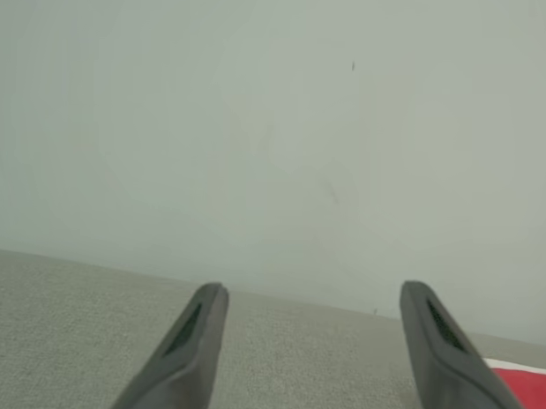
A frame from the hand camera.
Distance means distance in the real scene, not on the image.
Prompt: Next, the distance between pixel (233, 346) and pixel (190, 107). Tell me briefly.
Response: roughly 298 mm

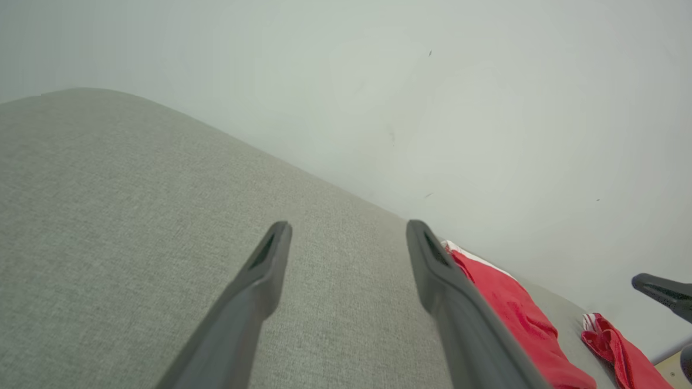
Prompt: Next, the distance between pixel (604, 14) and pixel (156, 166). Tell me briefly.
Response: roughly 679 mm

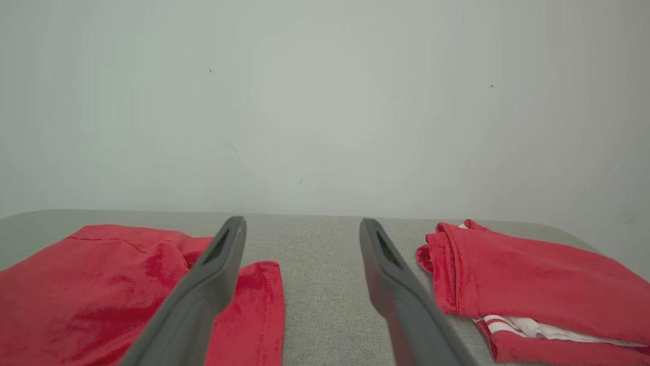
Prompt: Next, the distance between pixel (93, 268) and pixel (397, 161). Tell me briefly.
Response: roughly 553 mm

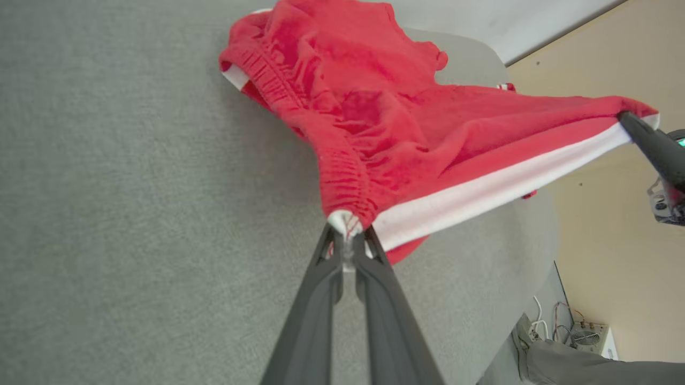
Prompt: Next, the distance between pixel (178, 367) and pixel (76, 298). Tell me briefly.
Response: roughly 65 mm

